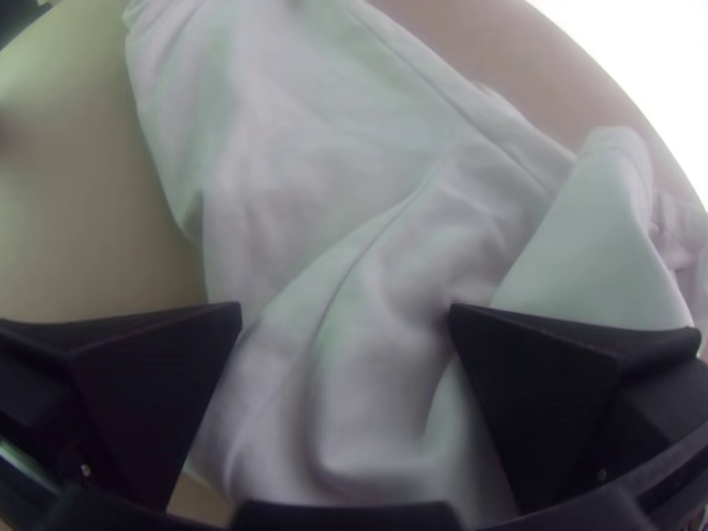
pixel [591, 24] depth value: 25 centimeters.
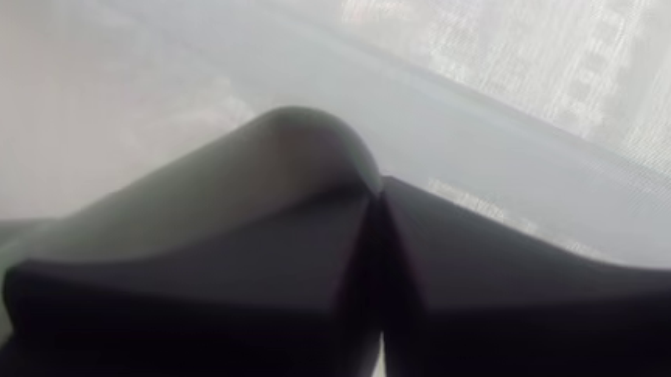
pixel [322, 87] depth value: 36 centimeters.
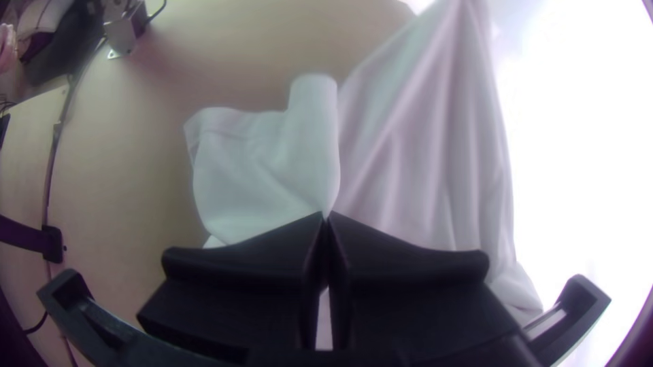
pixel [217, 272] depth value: 4 centimeters.
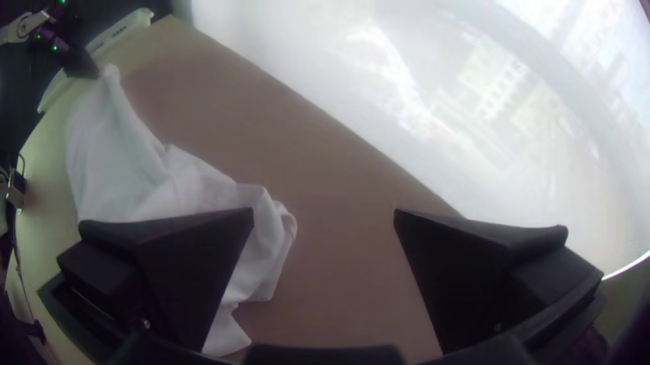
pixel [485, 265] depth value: 5 centimeters.
